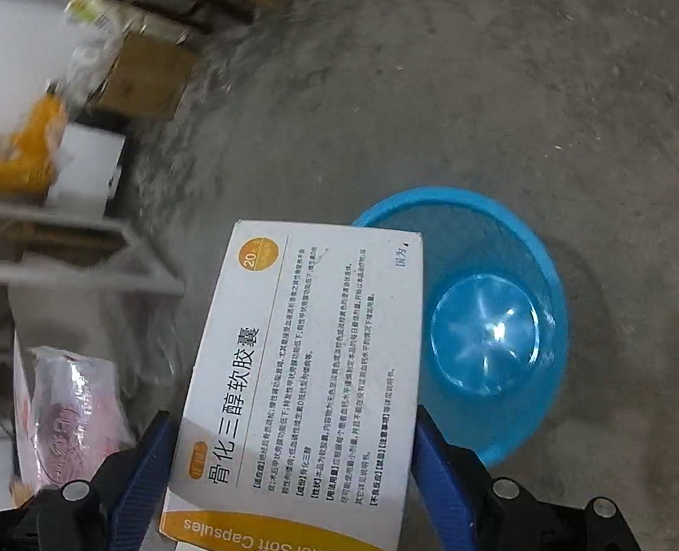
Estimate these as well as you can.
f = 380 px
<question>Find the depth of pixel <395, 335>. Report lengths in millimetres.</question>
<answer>114 mm.</answer>
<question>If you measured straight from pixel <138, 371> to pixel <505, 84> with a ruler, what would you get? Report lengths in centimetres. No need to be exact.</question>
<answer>111 cm.</answer>
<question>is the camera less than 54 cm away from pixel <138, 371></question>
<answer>No.</answer>
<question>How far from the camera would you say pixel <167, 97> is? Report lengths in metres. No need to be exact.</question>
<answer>1.09 m.</answer>
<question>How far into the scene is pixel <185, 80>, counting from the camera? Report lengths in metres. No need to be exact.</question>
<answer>1.10 m.</answer>
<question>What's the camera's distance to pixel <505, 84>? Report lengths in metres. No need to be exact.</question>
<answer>0.46 m.</answer>
